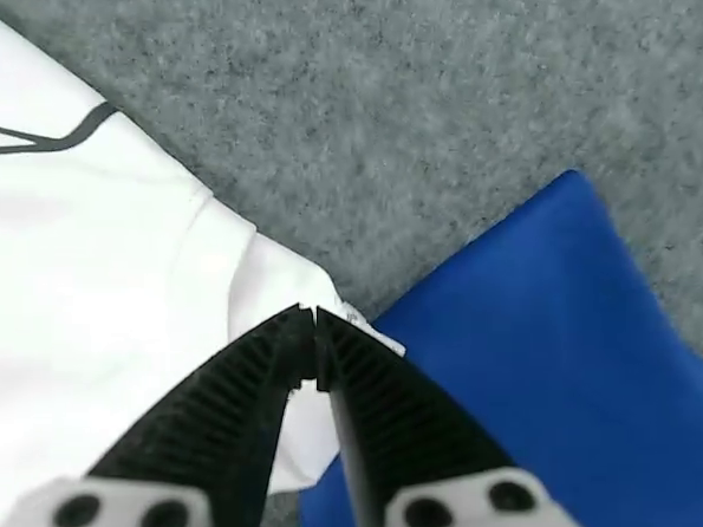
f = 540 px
- Could you check which is nearer to the camera, the surface at (696,98) or the surface at (63,54)? Use a full sentence.
- The surface at (696,98) and the surface at (63,54) differ in depth, and the closer of them is the surface at (63,54).
- Could you check which is nearer to the camera, the surface at (171,404) or the surface at (598,443)? Use a full sentence.
- The surface at (171,404) and the surface at (598,443) differ in depth, and the closer of them is the surface at (171,404).
- Looking at this photo, what's the depth of the surface at (350,88)? Use centimeters. Use a full sentence.
- Looking through the camera, the surface at (350,88) is about 17.7 cm away.
